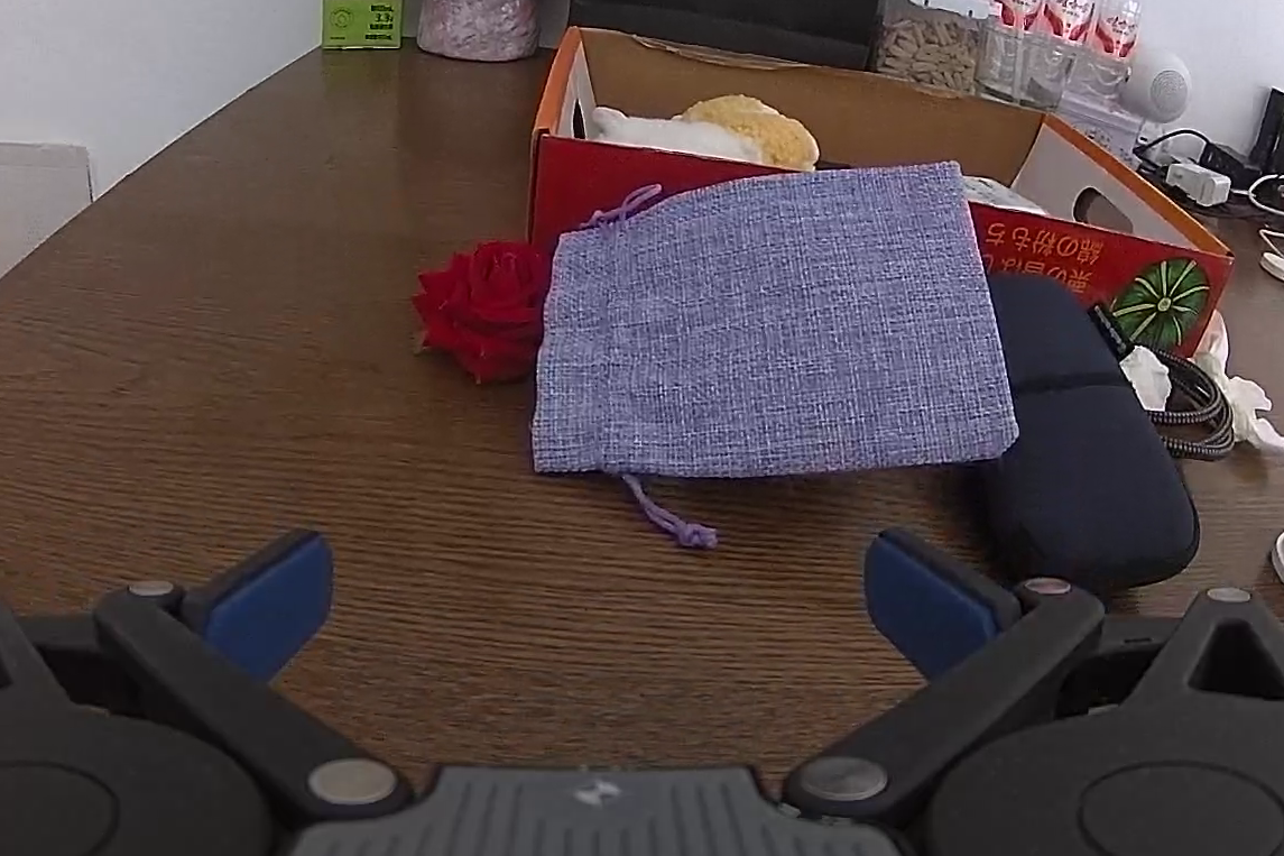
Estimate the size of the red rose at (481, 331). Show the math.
Actual size ~ 4.9 cm
Opposite edges: (481, 245), (481, 382)
Size in the image = 382 - 245 = 137 px
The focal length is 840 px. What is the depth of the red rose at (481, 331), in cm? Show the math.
Depth = focal length * actual size / size in the image = 840 * 4.9 / 137 = 30.0 cm
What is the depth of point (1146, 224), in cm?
38.9
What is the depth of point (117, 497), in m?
0.219
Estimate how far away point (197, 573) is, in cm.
20.2
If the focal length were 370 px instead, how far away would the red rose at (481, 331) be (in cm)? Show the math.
Depth = focal length * actual size / size in the image = 370 * 4.9 / 137 = 13.2 cm
